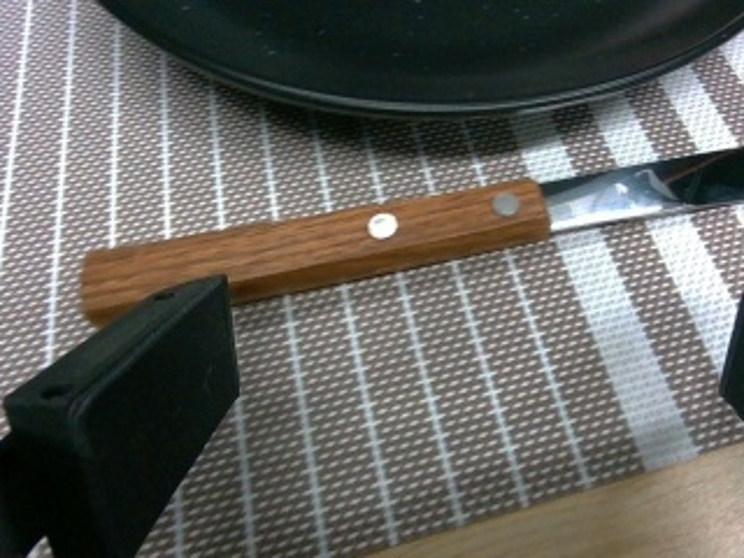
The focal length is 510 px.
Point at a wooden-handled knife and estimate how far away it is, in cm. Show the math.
Pixel: (301, 254)
Edge pixels: (495, 186), (505, 248)
Size in pixels = √((505 − 495)² + (248 − 186)²) = 63 px
Physical size ≈ 1.4 cm
Depth = focal length × physical size / size in pixels = 510 × 1.4 / 63 = 11.3 cm
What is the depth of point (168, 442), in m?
0.067
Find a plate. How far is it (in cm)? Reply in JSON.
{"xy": [389, 56], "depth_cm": 12.6}
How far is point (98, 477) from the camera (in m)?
0.056
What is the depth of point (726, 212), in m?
0.123
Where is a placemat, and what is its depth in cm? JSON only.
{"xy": [477, 384], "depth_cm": 10.5}
